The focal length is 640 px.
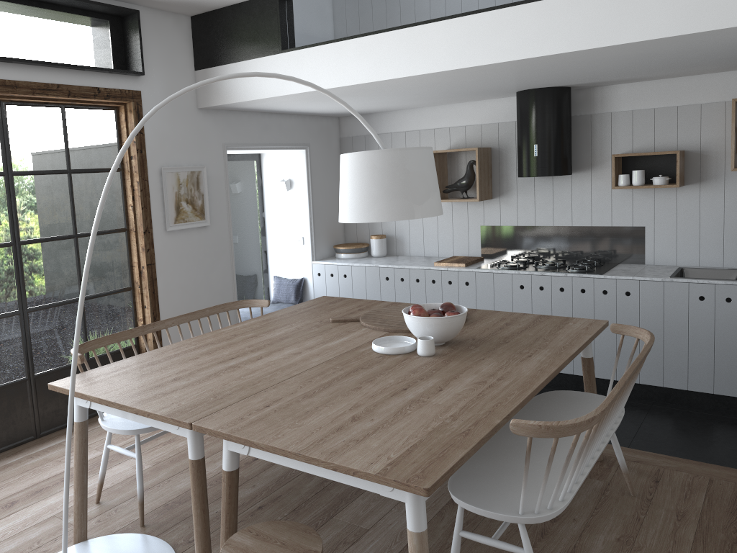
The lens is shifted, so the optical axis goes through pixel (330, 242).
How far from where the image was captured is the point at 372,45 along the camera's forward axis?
3.97 meters

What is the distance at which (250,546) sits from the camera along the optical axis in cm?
200

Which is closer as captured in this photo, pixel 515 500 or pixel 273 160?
pixel 515 500

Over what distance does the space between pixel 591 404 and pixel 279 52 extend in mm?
2975

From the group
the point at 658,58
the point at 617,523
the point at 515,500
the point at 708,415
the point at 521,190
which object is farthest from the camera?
the point at 521,190

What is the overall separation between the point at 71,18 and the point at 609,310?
4.25 metres

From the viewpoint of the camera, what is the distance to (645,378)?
452 cm

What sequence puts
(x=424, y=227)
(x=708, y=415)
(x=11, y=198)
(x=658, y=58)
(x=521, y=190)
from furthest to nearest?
(x=424, y=227), (x=521, y=190), (x=708, y=415), (x=11, y=198), (x=658, y=58)

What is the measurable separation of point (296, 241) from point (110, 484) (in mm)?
3230

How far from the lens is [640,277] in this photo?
445 cm

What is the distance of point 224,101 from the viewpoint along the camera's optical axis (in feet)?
15.7

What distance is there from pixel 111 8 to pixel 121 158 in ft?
7.46

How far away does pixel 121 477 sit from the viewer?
11.5 feet

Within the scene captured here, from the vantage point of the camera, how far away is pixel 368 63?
4.00 metres

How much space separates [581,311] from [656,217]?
37.5 inches

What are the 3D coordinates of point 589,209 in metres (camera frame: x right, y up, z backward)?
(2.09, 0.27, -5.15)

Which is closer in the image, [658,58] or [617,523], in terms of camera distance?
[617,523]

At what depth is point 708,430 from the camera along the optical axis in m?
4.00

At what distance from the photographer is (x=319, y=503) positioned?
10.2 ft

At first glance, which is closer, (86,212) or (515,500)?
(515,500)

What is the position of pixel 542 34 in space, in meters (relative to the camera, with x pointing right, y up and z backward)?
(1.11, 1.10, -3.36)

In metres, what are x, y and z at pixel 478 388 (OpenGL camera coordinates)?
(0.57, -0.56, -2.44)

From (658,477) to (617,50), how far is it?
2.18 metres
